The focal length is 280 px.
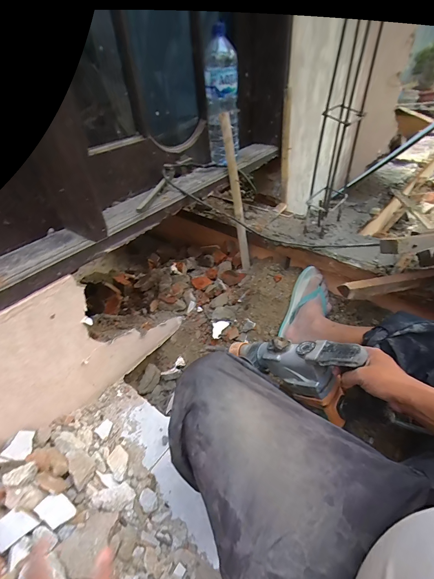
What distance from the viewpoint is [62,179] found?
0.500 m

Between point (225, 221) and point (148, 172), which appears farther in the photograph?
point (225, 221)

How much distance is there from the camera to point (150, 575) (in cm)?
45.0

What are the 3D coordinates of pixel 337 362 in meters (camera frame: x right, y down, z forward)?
(0.225, 0.135, 0.529)

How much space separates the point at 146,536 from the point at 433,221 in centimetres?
141.6

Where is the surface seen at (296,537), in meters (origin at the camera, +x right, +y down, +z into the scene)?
(0.092, 0.286, 0.329)

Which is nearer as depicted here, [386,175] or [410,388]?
[410,388]

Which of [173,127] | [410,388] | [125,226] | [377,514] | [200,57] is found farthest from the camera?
[173,127]

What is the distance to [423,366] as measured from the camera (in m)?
0.525

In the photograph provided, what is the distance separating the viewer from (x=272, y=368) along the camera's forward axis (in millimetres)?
659

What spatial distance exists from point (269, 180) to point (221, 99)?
1.318ft

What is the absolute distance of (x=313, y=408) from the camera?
62.6 centimetres

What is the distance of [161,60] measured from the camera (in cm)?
75.8

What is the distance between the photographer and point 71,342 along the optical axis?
24.18 inches

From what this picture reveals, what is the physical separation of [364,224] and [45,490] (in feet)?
3.492

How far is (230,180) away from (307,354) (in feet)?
1.776

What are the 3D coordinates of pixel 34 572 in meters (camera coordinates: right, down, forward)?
(-0.189, 0.293, 0.296)

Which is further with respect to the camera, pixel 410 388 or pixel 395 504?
pixel 410 388

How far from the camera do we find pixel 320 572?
313 mm

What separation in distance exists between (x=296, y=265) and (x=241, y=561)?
754 millimetres

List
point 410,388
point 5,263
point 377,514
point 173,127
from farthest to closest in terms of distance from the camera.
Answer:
1. point 173,127
2. point 5,263
3. point 410,388
4. point 377,514

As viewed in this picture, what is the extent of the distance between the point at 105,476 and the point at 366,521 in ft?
1.575

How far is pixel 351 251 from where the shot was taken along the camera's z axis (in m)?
0.835
